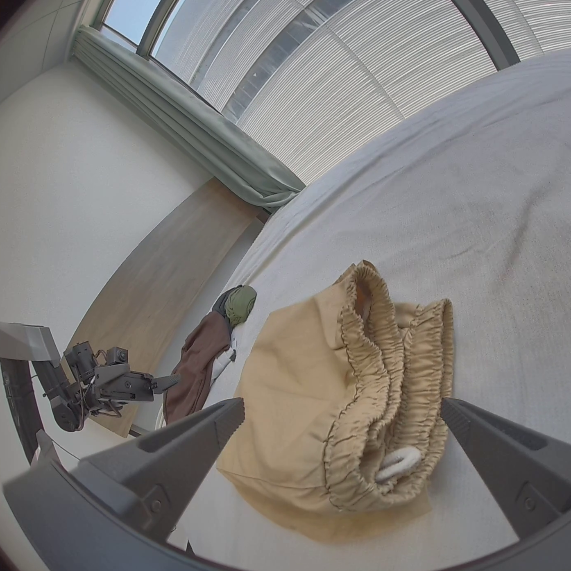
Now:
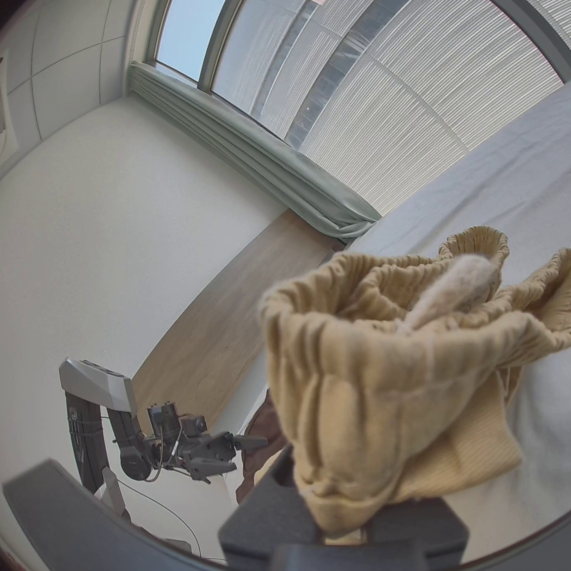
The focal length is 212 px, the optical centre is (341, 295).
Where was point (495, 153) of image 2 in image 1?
[406, 129]
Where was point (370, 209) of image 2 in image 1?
[294, 179]
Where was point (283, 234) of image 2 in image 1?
[207, 202]
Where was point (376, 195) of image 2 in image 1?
[302, 166]
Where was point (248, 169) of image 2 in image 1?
[176, 136]
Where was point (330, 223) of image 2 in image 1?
[254, 192]
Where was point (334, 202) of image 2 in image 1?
[259, 171]
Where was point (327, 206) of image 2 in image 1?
[252, 175]
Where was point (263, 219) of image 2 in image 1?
[188, 187]
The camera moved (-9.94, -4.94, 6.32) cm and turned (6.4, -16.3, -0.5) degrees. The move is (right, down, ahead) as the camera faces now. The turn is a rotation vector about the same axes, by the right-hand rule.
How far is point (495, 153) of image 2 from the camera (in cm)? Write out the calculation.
Match in image 1: (406, 129)
Lens distortion: too large to triangulate
Estimated depth ≈ 51.4 cm
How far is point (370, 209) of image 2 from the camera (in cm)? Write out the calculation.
Match in image 1: (294, 179)
Lens distortion: too large to triangulate
Estimated depth ≈ 126.2 cm
